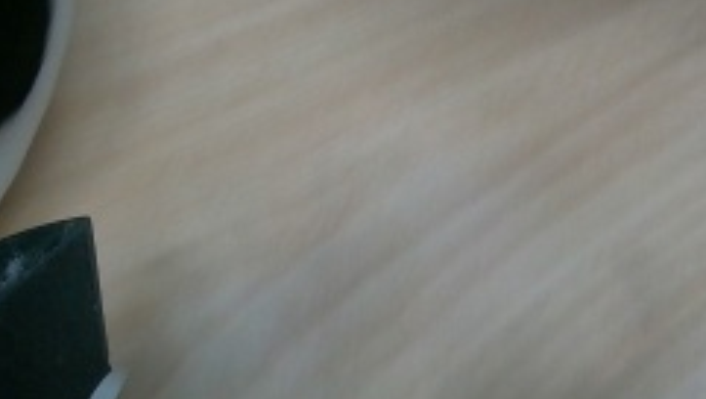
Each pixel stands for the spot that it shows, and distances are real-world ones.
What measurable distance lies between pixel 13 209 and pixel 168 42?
2.41 inches

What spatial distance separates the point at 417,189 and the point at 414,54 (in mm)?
43

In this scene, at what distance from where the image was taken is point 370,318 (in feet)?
0.437

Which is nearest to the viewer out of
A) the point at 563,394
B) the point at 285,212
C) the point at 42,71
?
the point at 563,394

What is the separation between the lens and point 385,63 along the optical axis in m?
0.171

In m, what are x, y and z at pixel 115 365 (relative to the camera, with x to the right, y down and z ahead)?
(-0.049, 0.034, 0.129)

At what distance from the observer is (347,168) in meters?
0.153

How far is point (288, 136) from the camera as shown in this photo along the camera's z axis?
6.27 inches

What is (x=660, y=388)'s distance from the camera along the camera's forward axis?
0.124 m

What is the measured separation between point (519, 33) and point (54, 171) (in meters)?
0.126

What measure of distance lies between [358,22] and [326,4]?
12mm

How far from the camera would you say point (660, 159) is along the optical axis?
15.3cm

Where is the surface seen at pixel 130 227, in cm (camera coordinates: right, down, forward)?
(-5.1, 0.7, 14.7)

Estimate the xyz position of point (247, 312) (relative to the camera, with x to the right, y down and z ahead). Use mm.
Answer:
(-22, 24, 135)

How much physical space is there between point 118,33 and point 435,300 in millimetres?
116

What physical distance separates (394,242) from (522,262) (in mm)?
29

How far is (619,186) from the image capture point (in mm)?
149

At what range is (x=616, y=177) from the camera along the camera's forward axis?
0.493ft

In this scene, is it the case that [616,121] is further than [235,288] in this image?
Yes

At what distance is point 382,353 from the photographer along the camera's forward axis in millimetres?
129

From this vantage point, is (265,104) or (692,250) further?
(265,104)

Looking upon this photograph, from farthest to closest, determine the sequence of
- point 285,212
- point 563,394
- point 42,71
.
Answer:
1. point 42,71
2. point 285,212
3. point 563,394

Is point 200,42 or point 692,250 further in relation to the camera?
point 200,42
